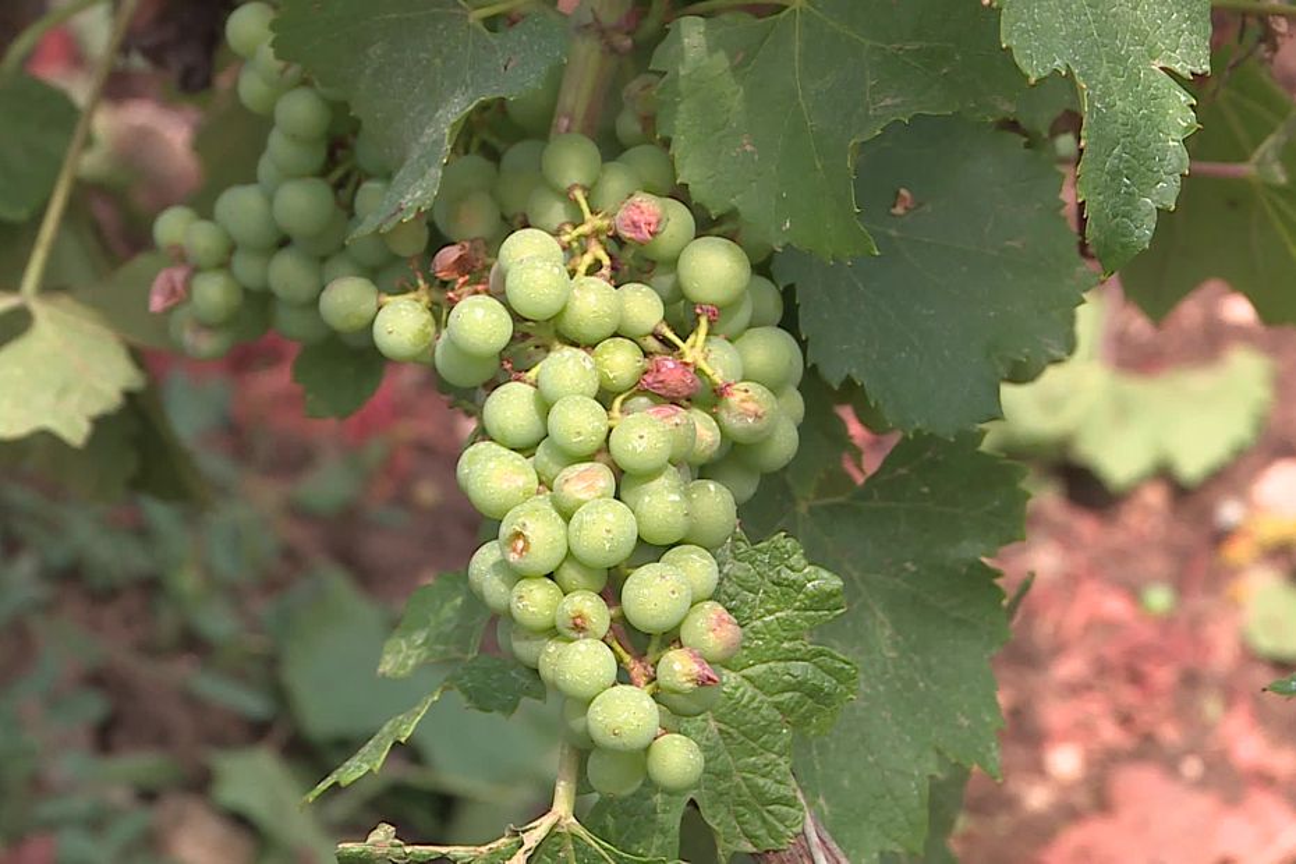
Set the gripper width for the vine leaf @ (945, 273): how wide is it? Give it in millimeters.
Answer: About 60 mm.
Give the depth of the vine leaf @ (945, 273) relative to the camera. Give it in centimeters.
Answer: I'd estimate 46.6 cm.
